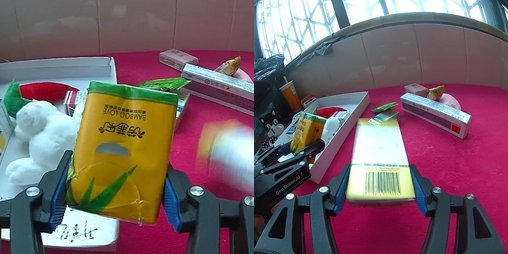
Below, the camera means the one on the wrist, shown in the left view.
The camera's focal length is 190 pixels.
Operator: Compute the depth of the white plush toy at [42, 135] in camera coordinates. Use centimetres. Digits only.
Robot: 16.4
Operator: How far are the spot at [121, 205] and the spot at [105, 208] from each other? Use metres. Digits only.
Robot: 0.008
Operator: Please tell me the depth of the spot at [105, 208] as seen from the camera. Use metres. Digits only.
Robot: 0.086
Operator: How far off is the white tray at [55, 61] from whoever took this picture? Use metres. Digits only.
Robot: 0.310
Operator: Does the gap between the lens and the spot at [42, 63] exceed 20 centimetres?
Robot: yes
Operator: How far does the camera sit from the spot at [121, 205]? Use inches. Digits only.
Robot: 3.4
